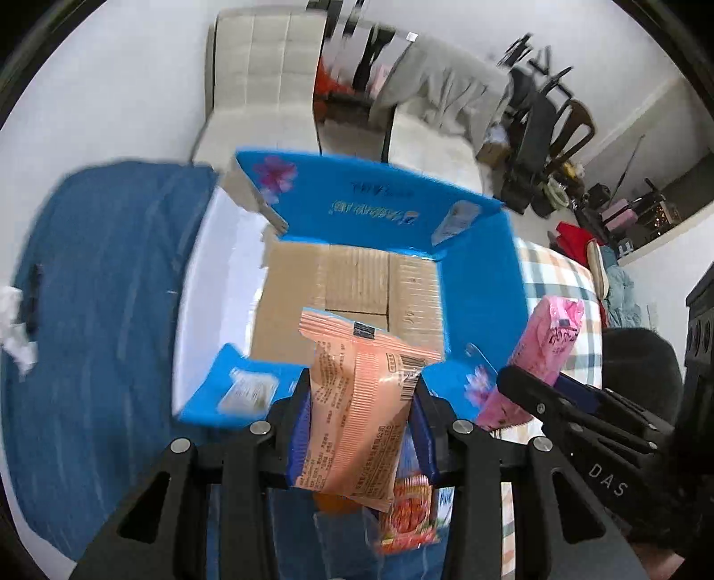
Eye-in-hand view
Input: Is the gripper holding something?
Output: Yes, the gripper is holding a packet.
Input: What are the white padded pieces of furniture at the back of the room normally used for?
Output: Sitting on.
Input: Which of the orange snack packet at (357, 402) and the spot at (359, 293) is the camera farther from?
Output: The spot at (359, 293)
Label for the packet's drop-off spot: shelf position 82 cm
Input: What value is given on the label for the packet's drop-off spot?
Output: The label gives 82 cm.
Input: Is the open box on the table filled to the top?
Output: No, the open box looks empty.
